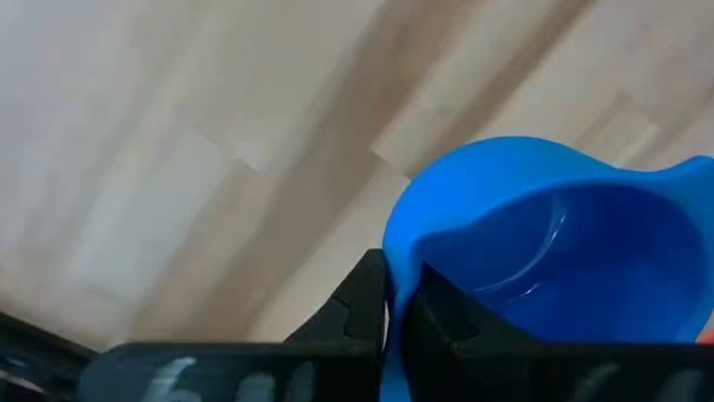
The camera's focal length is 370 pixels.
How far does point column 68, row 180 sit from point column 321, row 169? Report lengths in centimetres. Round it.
14 centimetres
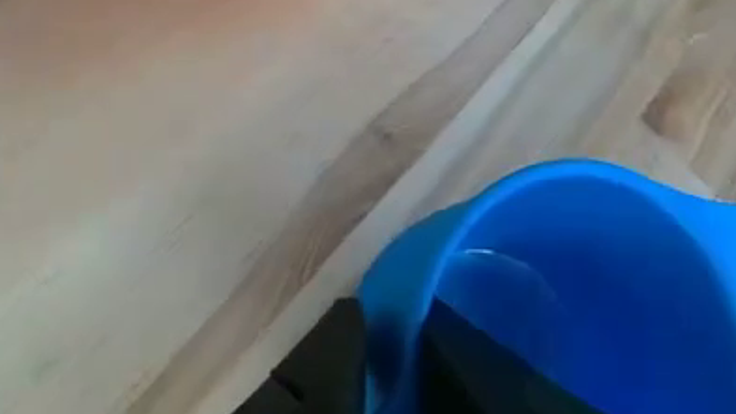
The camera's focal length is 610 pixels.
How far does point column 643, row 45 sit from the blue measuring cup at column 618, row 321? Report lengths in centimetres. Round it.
11 centimetres
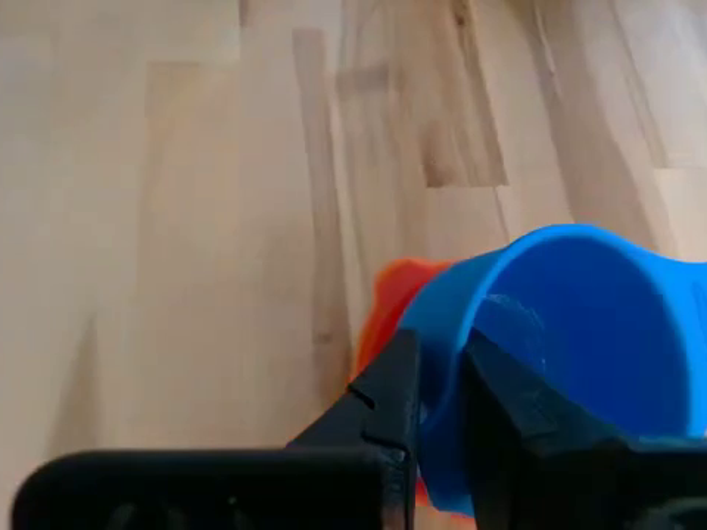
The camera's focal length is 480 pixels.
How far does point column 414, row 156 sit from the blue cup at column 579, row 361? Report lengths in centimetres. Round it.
14 centimetres
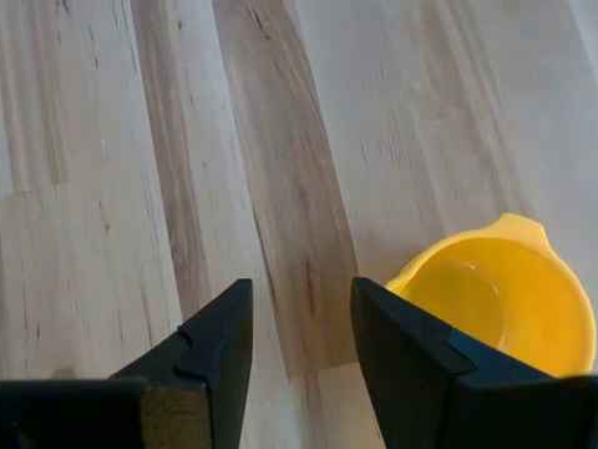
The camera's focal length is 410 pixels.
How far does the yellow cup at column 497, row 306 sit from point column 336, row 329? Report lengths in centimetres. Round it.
7 centimetres
